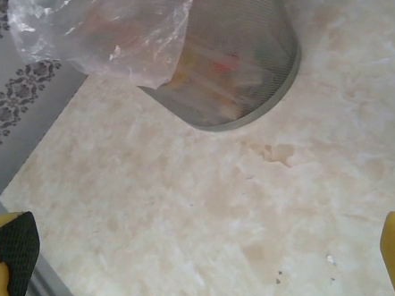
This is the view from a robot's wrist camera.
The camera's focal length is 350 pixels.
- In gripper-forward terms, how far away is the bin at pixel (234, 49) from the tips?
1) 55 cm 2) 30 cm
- 2) 30 cm
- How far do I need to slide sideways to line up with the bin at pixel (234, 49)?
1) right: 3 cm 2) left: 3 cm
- 1) right: 3 cm
